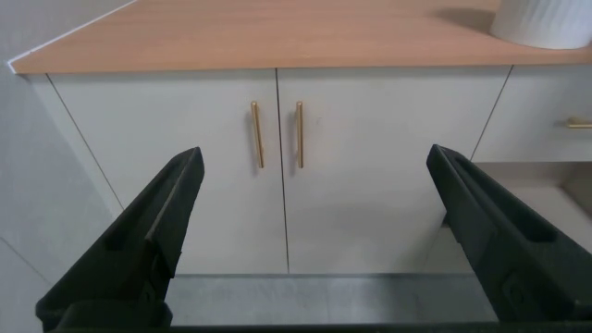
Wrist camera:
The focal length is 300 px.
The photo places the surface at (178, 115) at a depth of 22.3 inches.
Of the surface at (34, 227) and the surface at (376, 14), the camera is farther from the surface at (376, 14).
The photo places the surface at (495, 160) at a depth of 25.3 inches.
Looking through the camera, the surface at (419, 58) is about 19.1 inches away.
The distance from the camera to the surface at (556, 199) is 31.4 inches.
